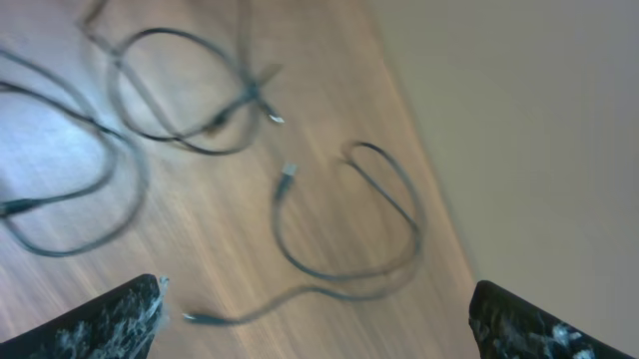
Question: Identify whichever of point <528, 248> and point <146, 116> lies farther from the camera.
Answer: Point <528, 248>, by depth.

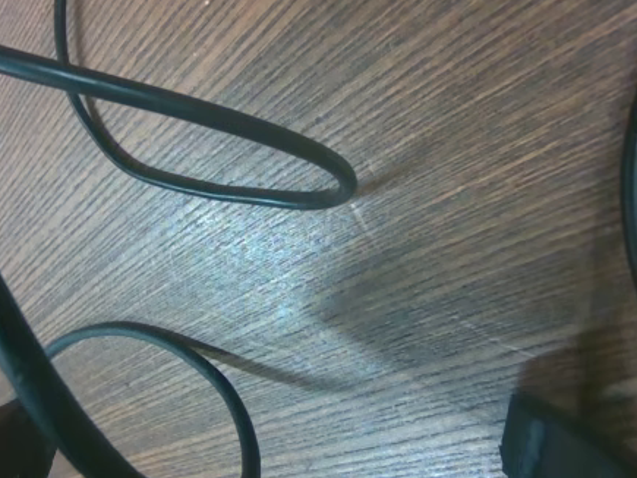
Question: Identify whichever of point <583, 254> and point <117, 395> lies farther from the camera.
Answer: Point <117, 395>, by depth.

